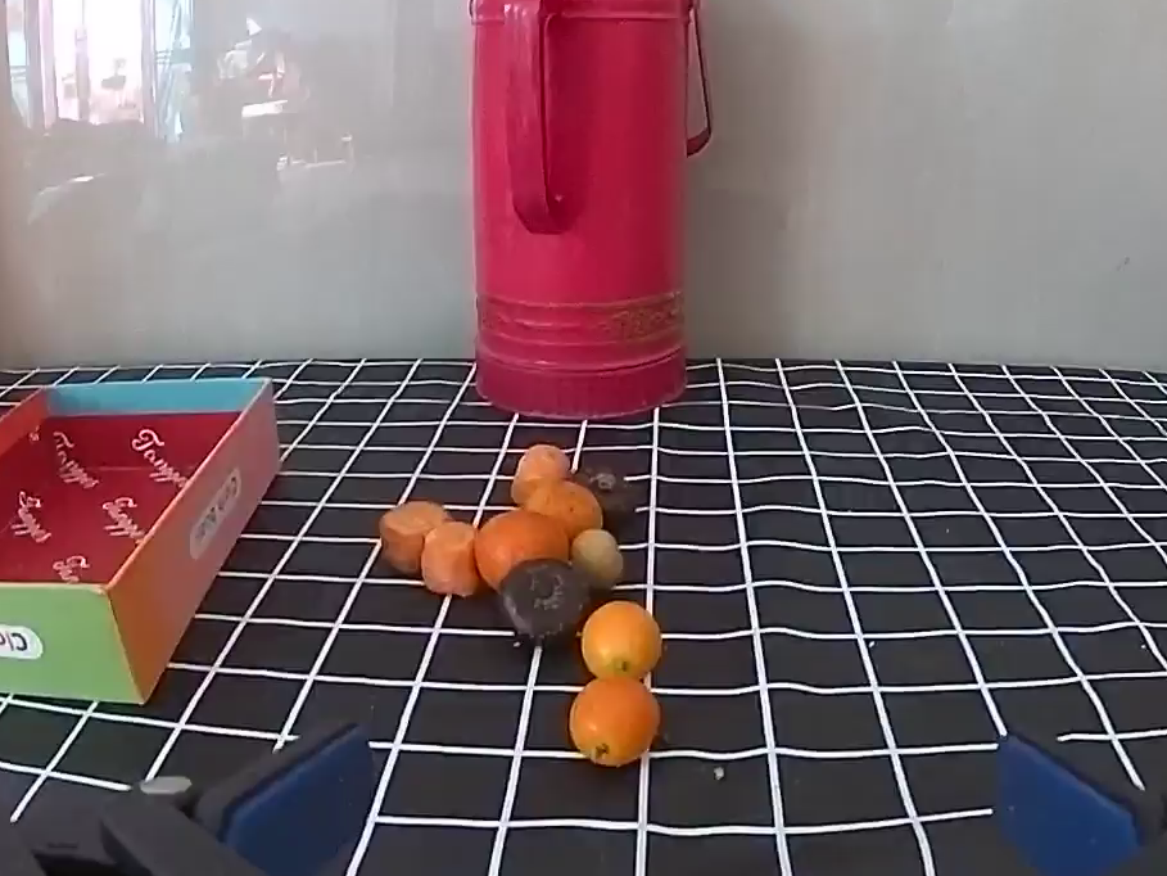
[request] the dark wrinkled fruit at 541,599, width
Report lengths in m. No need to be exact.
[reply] 0.04 m.
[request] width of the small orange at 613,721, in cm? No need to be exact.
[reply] 3 cm.
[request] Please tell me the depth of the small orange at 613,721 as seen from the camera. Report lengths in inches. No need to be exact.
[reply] 13 in.
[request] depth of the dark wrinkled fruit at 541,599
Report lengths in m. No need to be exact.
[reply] 0.39 m.
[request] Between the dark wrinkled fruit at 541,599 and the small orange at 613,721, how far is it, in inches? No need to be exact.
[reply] 3 in.
